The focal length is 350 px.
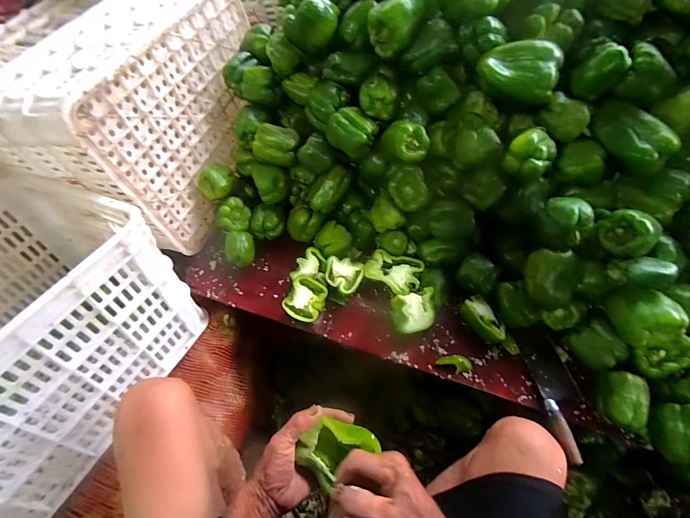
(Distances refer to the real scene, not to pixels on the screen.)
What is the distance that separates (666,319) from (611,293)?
7.8cm

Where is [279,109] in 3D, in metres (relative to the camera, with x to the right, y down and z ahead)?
(-0.140, -0.316, 0.760)

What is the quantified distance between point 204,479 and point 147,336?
0.28 metres

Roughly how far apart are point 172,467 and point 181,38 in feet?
2.29

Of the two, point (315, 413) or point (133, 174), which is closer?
point (315, 413)

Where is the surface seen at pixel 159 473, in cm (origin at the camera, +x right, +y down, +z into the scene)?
(-19.9, 23.0, 36.4)

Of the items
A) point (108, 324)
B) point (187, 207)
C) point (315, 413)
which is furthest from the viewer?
point (187, 207)

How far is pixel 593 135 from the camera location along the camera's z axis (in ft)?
1.97

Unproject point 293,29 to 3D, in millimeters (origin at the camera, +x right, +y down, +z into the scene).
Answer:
(-89, -396, 625)

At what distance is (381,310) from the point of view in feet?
2.17

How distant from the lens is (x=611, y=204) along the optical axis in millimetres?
598

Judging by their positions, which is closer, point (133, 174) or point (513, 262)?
point (133, 174)

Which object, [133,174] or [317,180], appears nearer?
[133,174]

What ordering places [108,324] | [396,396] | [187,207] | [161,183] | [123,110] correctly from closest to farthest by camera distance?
[108,324] < [123,110] < [161,183] < [187,207] < [396,396]

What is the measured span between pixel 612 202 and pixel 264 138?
624 mm

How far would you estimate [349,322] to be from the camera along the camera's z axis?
25.62 inches

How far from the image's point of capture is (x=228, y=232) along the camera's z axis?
2.262 feet

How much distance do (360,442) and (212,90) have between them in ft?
2.35

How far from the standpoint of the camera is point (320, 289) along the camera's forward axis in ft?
2.13

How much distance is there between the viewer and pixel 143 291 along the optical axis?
21.58 inches

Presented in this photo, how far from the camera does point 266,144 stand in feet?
2.18

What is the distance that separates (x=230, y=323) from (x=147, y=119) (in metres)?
0.40

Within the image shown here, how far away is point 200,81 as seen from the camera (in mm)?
701
